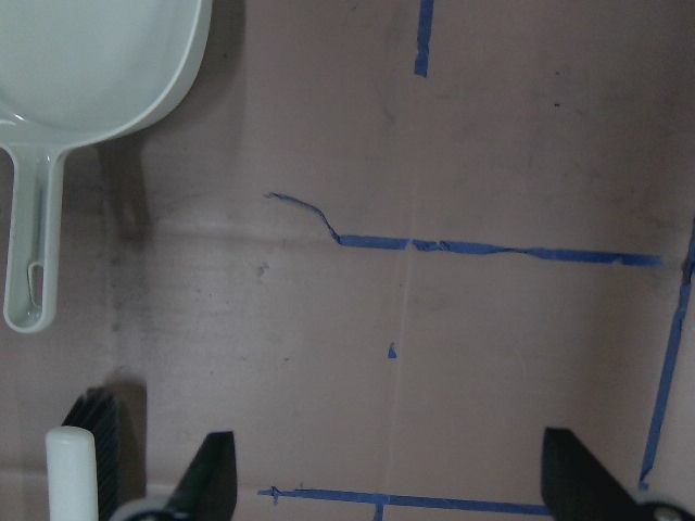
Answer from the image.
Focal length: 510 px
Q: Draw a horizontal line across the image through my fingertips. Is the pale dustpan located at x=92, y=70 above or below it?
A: Above.
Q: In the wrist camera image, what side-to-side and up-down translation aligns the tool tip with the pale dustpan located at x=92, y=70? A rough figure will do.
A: Left: 0.22m, up: 0.18m.
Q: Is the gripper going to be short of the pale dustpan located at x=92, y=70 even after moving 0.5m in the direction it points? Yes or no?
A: No.
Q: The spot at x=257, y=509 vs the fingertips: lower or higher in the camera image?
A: Lower.
